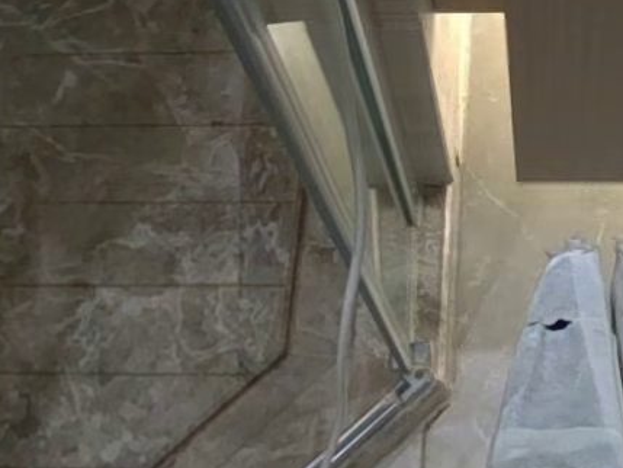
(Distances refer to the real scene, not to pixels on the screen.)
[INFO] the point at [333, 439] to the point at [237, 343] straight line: 12.6 centimeters
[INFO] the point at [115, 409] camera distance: 80.2 centimeters
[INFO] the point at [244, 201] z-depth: 87.7 centimeters
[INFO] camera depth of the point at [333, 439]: 73.6 centimeters
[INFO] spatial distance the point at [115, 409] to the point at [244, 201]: 20.9 centimeters
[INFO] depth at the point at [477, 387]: 77.6 centimeters
